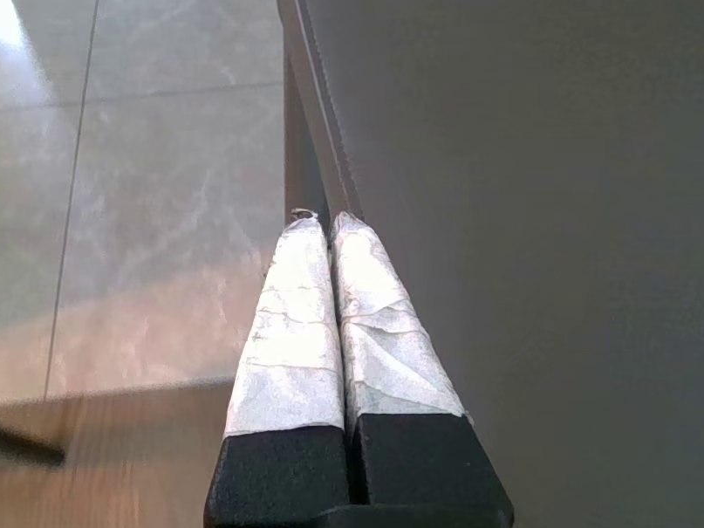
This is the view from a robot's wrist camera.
Question: what is distance of the point at (x=146, y=165) to the camera
Use mm. Roughly is fine.
Answer: 960

Question: what is distance of the point at (x=438, y=125) to the camera
Use mm. Roughly is fine.
Answer: 276

Question: what is distance of the point at (x=620, y=254) to the camera
Use mm. Roughly is fine.
Answer: 250

